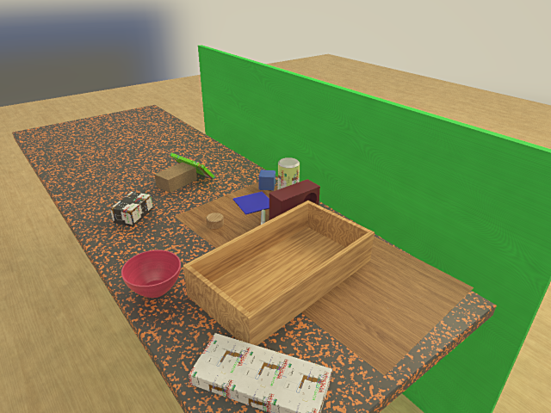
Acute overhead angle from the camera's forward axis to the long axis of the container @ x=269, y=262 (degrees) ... 45
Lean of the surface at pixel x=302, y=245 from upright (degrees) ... 90
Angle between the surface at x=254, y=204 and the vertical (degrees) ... 90
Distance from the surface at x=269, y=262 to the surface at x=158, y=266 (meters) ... 0.224
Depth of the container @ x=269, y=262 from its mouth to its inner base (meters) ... 0.065
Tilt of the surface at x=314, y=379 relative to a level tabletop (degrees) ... 0
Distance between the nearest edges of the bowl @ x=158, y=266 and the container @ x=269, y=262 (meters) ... 0.011
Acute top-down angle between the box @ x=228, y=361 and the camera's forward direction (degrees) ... 70
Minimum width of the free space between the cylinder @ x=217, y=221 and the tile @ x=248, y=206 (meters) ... 0.064
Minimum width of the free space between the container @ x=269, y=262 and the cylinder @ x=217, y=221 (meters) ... 0.141
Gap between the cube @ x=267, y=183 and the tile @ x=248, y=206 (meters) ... 0.013
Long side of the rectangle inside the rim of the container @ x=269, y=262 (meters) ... 0.327
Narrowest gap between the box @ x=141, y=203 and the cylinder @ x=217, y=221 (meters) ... 0.164
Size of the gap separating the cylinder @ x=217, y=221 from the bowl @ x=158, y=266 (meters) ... 0.179
